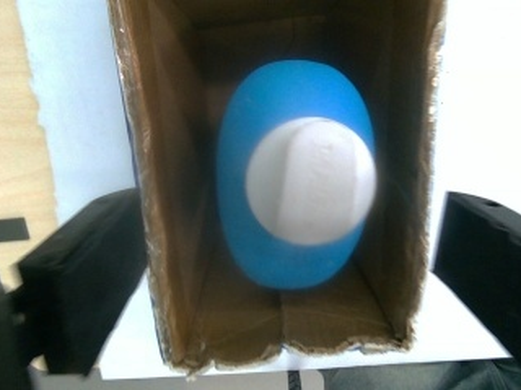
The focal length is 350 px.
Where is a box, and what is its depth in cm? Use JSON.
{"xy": [205, 322], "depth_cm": 15.3}
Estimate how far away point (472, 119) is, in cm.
27.0
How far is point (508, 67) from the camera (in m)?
0.261
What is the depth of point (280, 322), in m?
0.145
